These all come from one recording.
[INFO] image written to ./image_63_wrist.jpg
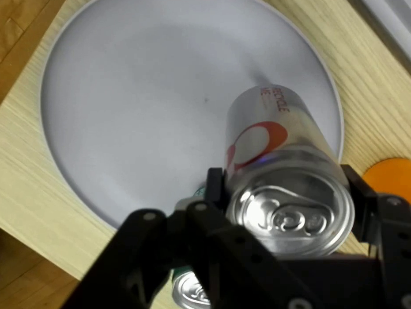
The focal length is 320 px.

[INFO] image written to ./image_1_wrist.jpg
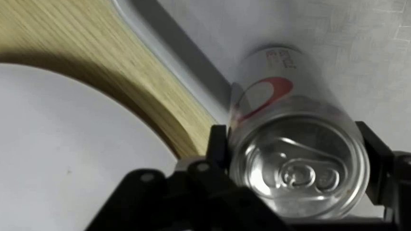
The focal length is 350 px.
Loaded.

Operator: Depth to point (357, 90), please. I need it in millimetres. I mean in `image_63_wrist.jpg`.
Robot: 251 mm.
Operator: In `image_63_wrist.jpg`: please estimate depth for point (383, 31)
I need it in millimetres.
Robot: 227 mm.
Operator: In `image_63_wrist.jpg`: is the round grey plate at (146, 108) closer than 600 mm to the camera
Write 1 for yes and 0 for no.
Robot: 1
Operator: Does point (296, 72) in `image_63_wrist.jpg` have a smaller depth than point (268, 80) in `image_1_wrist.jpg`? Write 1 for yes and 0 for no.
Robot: 0
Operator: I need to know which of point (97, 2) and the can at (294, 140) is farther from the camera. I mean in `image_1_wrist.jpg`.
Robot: Point (97, 2).
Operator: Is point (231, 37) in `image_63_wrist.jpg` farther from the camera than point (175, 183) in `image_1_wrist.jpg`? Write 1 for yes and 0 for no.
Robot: 1
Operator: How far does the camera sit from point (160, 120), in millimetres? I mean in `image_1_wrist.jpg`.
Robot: 261 mm.
